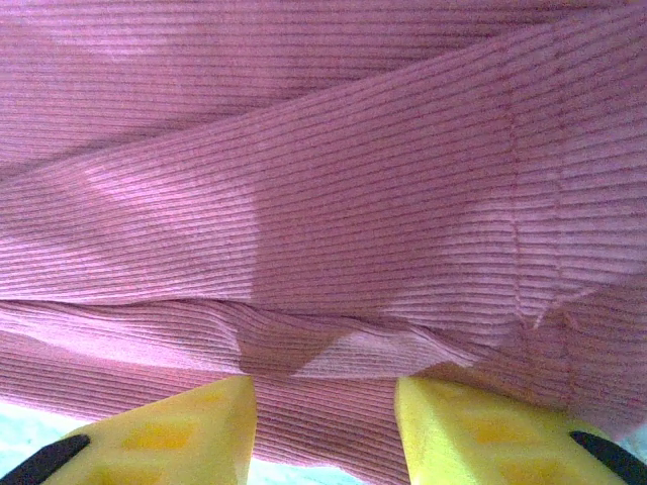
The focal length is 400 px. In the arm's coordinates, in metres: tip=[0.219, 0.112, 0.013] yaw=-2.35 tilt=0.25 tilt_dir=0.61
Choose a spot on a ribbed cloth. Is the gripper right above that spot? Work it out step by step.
Ribbed cloth: pixel (325, 199)
Going straight down, the gripper lands at: (332, 383)
Gap right in the picture ≈ -0.001 m
Gap up in the picture ≈ 0.047 m
Picture right, in the arm's axes = (cos(yaw), sin(yaw)) = (cos(-2.35), sin(-2.35)) = (-0.703, -0.711)
Picture up, in the arm's axes = (-sin(yaw), cos(yaw)) = (0.711, -0.703)
Move = gap right × picture right + gap up × picture up = -0.001 × (-0.703, -0.711) + 0.047 × (0.711, -0.703) = (0.034, -0.032) m
Target = tip + move = (0.219, 0.112) + (0.034, -0.032) = (0.253, 0.080) m
Distance to move = √(0.034² + (-0.032)²) = 0.047 m
Lined up (within 0.02 m)? 0.047 ≥ 0.02, so no
